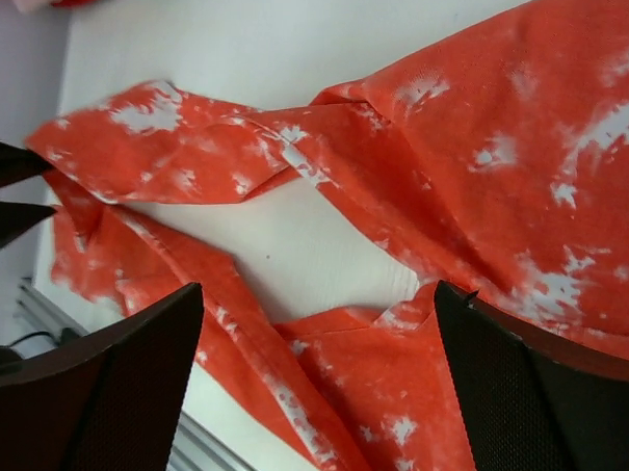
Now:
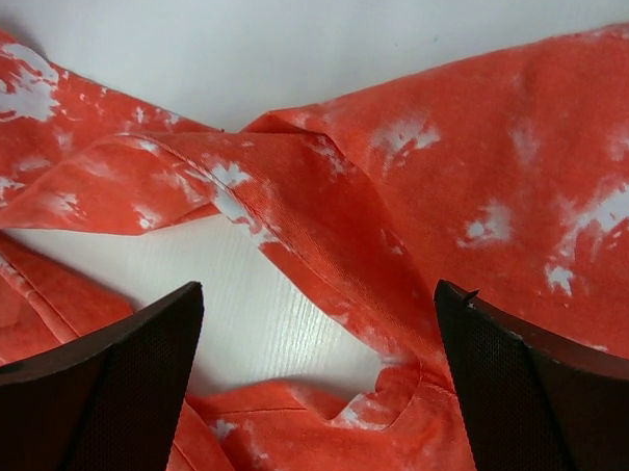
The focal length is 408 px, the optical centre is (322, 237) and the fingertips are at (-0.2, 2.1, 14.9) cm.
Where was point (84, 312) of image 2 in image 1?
[198, 262]
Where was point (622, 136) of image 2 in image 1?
[612, 65]
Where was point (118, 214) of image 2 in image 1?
[222, 184]
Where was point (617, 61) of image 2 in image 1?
[601, 3]
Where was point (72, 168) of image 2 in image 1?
[190, 148]
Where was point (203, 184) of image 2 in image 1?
[274, 142]
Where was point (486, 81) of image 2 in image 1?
[487, 38]
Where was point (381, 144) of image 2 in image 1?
[402, 97]
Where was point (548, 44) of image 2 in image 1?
[540, 0]
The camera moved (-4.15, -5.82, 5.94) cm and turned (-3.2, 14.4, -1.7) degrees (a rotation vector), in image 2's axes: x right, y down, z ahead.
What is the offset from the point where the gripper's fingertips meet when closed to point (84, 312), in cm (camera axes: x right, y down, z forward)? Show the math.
In image 1: (198, 262)
Lens distortion: small
Corrected for the turn = (198, 262) rotated by (3.2, -14.4, 1.7) degrees = (74, 235)
Disparity in y = 235 - 312 = -77 px
Pixels from centre = 235 - 237 = -2 px
Depth = (focal length × move down - pixels from centre × move ahead) / disparity = (408 × (-5.82) - (-2) × 5.94) / (-77) = (-2374.56 - (-11.88)) / (-77) = -2362.68 / (-77) = 30.7 cm
Right of the camera ≈ -18.2 cm
Down from the camera ≈ 5.7 cm
From the fingertips = (right, down, depth) - fingertips = (-18.2, 5.7, 30.7) - (-0.2, 2.1, 14.9) = (-18.0, 3.6, 15.8) cm
Would closing now pinch that exact spot? no
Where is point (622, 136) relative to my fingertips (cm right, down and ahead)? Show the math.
In image 1: (612, 65)
Lens distortion: small
Corrected for the turn = (612, 65) rotated by (3.2, -14.4, 1.7) degrees = (488, 68)
Disparity in x = 488 - 622 = -134 px
Pixels from centre = 488 - 322 = 166 px
Depth = (focal length × move right - pixels from centre × move ahead) / disparity = (408 × (-4.15) - 166 × 5.94) / (-134) = (-1693.2 - 986.04) / (-134) = -2679.24 / (-134) = 20.0 cm
Right of the camera ≈ 14.9 cm
Down from the camera ≈ -5.0 cm
From the fingertips = (right, down, depth) - fingertips = (14.9, -5.0, 20.0) - (-0.2, 2.1, 14.9) = (15.1, -7.1, 5.1) cm
Would closing now pinch that exact spot? no
